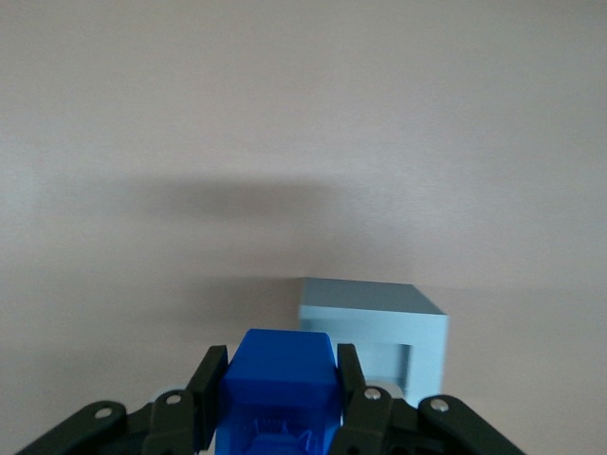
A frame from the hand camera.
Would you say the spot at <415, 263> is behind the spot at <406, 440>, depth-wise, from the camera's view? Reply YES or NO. YES.
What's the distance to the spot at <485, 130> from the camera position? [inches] 11.4 inches.
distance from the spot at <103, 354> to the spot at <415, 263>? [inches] 10.7 inches.
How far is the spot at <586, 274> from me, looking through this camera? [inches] 11.7 inches.
